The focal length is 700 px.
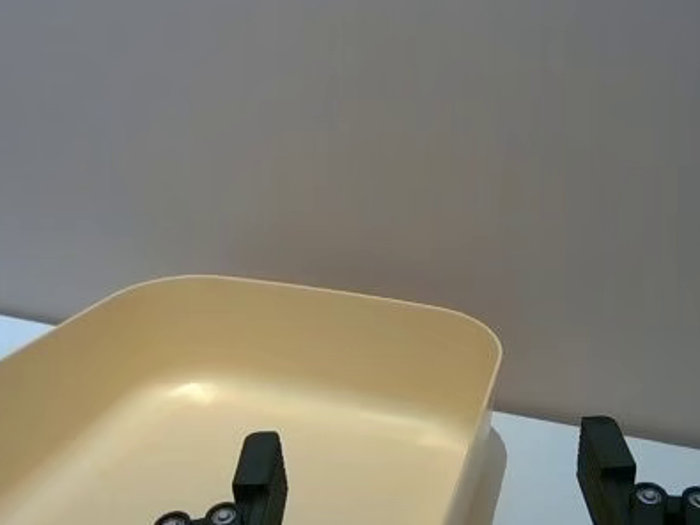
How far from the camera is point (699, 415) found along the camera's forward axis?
0.41m

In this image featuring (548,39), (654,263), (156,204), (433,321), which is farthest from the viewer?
(156,204)

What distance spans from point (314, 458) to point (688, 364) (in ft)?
0.75

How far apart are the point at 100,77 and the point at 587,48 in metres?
0.30

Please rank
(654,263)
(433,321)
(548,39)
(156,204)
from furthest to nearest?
(156,204)
(433,321)
(654,263)
(548,39)

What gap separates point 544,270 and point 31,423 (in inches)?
11.74

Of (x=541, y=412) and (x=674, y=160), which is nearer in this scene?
(x=674, y=160)

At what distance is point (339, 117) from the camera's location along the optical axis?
41.2cm

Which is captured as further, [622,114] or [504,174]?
[504,174]

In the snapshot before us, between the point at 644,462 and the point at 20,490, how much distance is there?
35.1 cm

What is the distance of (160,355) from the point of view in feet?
1.52

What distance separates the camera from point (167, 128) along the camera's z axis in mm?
461

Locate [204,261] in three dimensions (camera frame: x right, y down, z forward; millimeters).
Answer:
(-100, 0, 497)

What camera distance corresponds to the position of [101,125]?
479mm

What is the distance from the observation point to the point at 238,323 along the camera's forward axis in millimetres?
463

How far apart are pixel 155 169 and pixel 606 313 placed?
1.001 feet

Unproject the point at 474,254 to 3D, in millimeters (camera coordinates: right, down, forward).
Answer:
(75, -5, 419)

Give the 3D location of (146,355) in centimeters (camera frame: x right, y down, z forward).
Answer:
(-13.0, 6.0, 45.8)

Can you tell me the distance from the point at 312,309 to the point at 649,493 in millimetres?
313

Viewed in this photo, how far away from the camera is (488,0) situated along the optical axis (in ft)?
1.15

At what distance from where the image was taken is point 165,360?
0.47 m

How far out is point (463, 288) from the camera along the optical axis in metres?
0.43

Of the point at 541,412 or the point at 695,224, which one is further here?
the point at 541,412
